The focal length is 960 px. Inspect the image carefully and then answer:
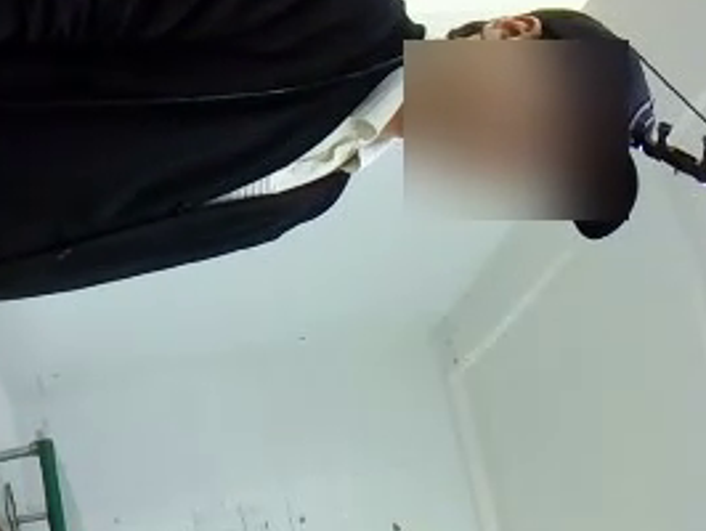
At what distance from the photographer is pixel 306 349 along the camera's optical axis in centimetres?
422.3

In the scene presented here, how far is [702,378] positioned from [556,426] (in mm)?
897

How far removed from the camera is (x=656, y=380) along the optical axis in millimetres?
3042

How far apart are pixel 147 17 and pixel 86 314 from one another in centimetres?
304.6

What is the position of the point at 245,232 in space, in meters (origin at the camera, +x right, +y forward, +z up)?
(-0.102, 0.926, 0.033)

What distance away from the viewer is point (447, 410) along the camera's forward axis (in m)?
4.253

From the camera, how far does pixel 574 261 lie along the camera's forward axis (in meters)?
3.517

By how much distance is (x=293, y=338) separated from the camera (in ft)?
13.525

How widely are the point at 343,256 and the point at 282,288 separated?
279 mm

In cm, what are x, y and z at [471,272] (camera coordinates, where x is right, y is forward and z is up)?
(50.2, 407.0, -2.1)

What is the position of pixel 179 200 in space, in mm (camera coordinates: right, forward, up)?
(-149, 827, 58)

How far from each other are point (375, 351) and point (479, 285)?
0.558 meters

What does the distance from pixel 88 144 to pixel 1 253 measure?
0.125 meters

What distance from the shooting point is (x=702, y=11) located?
277.8cm

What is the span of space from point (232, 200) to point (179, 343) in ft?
10.327

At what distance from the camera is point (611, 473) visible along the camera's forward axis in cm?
326.8

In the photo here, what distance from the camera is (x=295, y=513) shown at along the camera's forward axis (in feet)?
12.691

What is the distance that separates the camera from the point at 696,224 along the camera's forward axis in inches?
112.59
